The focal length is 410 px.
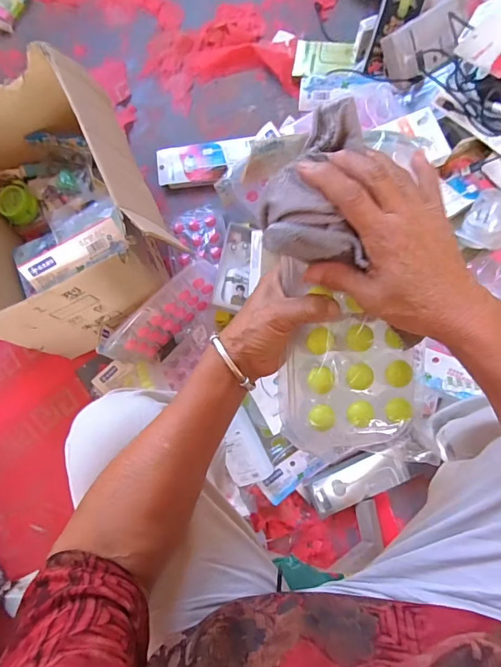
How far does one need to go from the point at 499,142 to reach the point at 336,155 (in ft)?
1.57

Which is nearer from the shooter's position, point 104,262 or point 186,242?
point 104,262

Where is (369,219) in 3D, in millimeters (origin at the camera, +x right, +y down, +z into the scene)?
(78, -74, 273)

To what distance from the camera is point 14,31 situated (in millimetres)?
999

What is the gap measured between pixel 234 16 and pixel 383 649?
43.14 inches

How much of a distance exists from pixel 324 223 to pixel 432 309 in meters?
0.09

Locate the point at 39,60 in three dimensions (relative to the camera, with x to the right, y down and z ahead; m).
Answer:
(-0.337, -0.432, 0.677)

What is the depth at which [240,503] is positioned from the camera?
715mm

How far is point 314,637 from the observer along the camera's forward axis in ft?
0.75

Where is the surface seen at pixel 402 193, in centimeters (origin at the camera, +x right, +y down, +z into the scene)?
(10.5, -9.6, 29.0)

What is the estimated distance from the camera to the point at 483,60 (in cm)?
60.4

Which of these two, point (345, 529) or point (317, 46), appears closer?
point (345, 529)

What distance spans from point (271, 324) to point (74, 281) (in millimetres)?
381

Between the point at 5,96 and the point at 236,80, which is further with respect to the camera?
the point at 236,80

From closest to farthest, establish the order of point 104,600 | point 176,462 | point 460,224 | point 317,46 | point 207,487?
point 104,600, point 176,462, point 207,487, point 460,224, point 317,46

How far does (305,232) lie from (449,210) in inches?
18.02

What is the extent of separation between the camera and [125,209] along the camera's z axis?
1.943 feet

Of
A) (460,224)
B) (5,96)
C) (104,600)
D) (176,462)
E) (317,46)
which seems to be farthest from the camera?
(317,46)

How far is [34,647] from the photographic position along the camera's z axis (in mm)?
205

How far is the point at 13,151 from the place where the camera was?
2.617ft

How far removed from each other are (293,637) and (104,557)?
13.6 centimetres

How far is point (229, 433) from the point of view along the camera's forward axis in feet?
2.32

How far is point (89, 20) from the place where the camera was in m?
0.96
